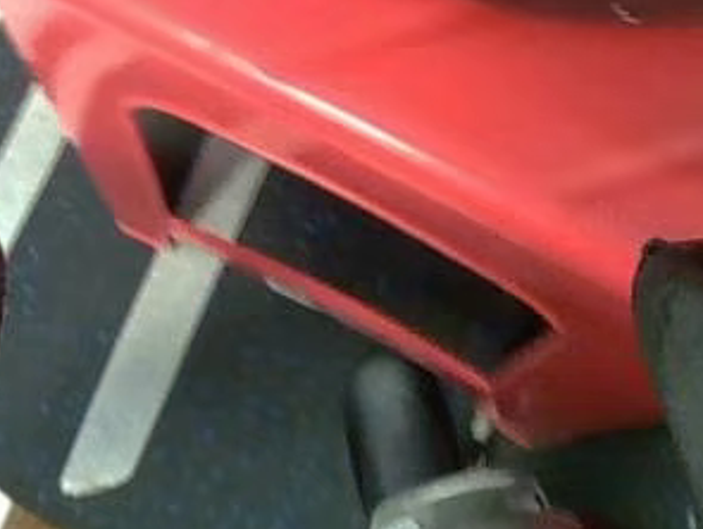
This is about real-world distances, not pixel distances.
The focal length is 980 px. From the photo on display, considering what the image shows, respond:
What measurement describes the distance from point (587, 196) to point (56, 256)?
49.8 centimetres

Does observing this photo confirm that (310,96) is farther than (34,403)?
No

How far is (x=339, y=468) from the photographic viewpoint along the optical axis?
26.55 inches

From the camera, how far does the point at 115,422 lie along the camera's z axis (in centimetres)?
66.6

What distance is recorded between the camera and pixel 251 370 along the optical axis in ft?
2.212

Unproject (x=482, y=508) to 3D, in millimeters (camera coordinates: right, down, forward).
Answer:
(43, 82, 348)

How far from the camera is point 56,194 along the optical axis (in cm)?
67.5

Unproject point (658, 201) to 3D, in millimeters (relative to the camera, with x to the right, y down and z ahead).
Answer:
(76, -16, 253)

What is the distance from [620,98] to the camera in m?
0.252

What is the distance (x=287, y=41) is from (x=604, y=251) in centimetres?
9.6

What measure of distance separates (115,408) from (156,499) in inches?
2.69

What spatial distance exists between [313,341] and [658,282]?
0.579 metres

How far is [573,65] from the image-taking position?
252 mm

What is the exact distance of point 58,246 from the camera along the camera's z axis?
673 millimetres

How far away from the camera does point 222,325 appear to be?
67.3cm

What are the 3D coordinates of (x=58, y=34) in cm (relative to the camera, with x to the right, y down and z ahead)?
(-8.7, -6.8, 27.6)

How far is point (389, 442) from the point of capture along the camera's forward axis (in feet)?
2.130

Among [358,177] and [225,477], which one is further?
[225,477]

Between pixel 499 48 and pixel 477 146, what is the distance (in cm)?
2.6

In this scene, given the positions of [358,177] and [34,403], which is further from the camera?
[34,403]

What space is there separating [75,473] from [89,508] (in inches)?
1.09
